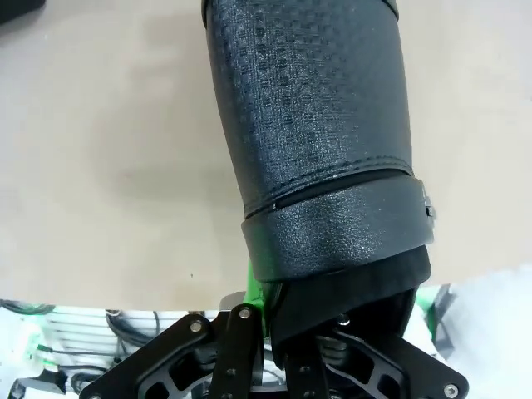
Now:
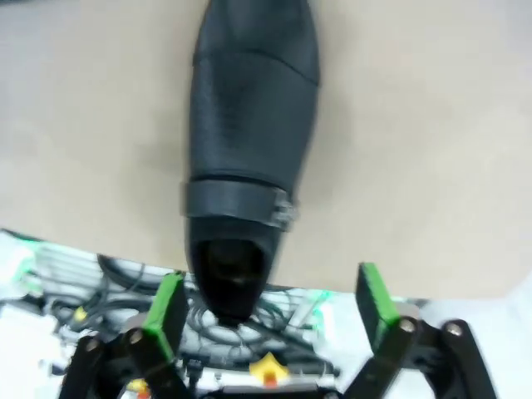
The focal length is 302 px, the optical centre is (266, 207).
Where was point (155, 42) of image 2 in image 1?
[127, 54]
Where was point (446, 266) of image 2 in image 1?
[475, 238]
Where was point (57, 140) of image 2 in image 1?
[39, 185]
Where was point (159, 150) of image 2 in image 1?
[150, 173]
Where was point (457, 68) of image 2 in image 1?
[435, 23]
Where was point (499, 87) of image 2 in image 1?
[478, 35]
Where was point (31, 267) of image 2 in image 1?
[40, 342]
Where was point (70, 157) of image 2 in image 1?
[55, 202]
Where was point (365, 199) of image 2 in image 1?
hidden
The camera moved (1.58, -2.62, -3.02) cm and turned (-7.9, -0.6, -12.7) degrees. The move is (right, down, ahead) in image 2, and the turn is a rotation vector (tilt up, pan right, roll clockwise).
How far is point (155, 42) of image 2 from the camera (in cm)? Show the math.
In image 1: (127, 54)
Lens distortion: too large to triangulate
Depth ≈ 18.8 cm
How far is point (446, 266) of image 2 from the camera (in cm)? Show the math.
In image 1: (475, 238)
Lens distortion: too large to triangulate
Depth ≈ 35.5 cm
